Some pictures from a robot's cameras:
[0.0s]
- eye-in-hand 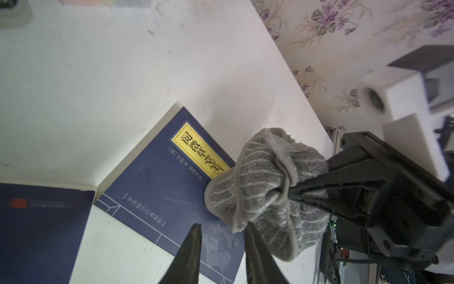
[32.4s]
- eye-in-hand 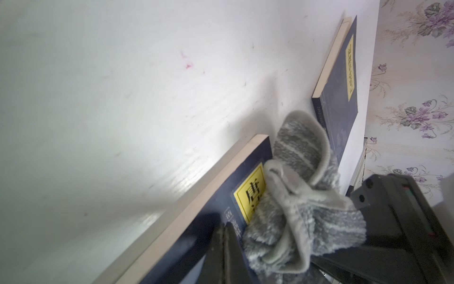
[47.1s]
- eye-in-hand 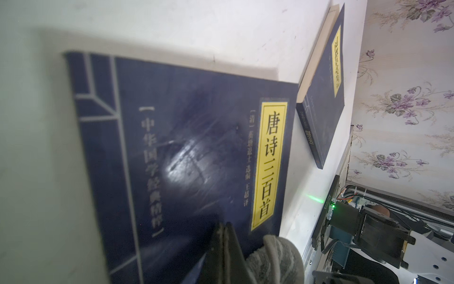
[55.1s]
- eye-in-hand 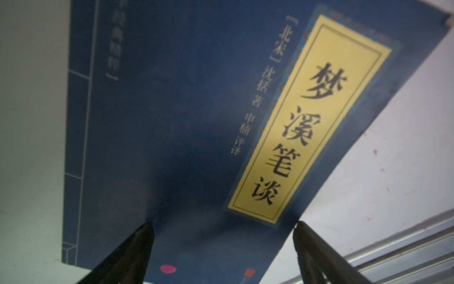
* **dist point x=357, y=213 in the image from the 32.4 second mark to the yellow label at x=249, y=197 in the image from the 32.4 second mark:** 83mm
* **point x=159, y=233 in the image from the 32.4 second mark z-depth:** 81mm
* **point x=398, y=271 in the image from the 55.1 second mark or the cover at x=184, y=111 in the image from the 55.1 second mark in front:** The cover at x=184, y=111 in the image from the 55.1 second mark
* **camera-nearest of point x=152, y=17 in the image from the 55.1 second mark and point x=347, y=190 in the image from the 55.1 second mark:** Point x=152, y=17 in the image from the 55.1 second mark
